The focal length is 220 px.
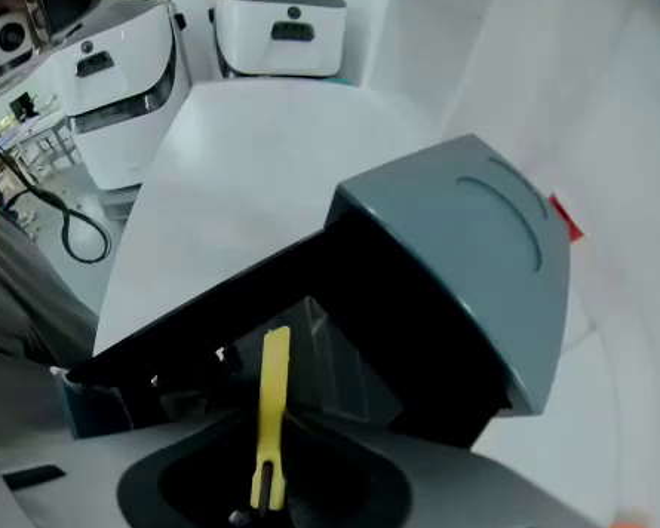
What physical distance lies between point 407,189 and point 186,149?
23.9 centimetres

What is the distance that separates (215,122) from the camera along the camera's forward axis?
248mm

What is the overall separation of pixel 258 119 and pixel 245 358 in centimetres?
29.4

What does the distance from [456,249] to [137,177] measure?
54.81 inches

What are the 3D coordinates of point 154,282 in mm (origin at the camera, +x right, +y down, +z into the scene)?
(-119, 10, 123)

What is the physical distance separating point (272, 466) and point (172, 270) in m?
0.139

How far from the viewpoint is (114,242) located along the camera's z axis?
92.2 cm

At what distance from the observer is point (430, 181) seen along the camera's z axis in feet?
0.396

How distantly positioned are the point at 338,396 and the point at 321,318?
5.1 cm

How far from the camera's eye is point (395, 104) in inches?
15.45

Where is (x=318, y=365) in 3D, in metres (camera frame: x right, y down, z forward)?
(-0.006, 0.062, 0.129)

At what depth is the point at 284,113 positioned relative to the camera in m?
0.284

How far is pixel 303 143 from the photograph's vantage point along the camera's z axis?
24.5cm

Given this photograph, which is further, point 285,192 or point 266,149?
point 266,149

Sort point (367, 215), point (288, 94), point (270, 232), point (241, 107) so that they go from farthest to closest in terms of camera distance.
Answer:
1. point (288, 94)
2. point (241, 107)
3. point (270, 232)
4. point (367, 215)

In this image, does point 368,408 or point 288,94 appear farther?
point 288,94

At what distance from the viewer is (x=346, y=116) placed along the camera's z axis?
0.310 metres

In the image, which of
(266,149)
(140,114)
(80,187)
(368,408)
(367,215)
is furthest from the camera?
(80,187)

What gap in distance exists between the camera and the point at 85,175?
0.917 meters

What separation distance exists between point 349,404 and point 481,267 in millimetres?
102

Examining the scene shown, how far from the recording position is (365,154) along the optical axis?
0.837 ft

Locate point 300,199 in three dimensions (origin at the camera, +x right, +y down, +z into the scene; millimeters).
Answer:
(-24, -56, 192)

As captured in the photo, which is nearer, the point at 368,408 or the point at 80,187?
the point at 368,408
